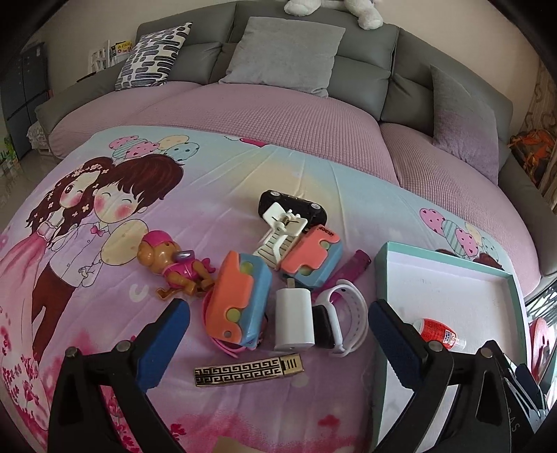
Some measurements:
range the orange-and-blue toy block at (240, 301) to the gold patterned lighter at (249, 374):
5.3 centimeters
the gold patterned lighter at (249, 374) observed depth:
12.8 centimeters
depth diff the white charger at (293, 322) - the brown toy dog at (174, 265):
-3.1 centimeters
